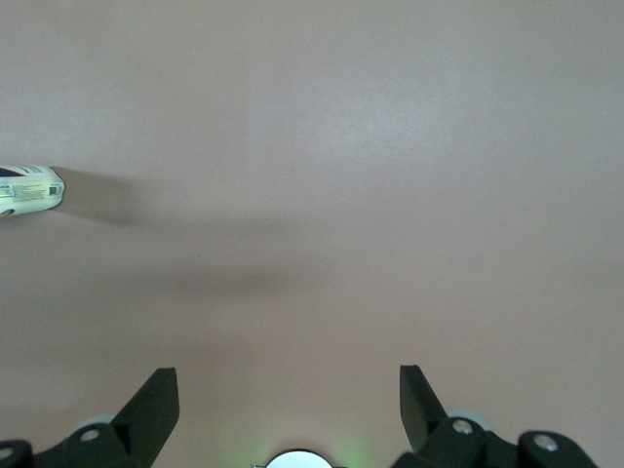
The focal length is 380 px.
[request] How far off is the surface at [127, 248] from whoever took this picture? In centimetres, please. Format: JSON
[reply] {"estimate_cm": 65.8}
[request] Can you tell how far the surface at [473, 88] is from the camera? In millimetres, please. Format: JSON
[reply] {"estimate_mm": 603}
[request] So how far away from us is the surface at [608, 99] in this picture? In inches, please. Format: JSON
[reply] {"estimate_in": 23.8}
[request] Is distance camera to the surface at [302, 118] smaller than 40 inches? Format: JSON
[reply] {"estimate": true}
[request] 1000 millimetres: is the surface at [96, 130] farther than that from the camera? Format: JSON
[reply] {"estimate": false}
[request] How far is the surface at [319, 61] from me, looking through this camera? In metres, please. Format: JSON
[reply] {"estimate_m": 0.596}
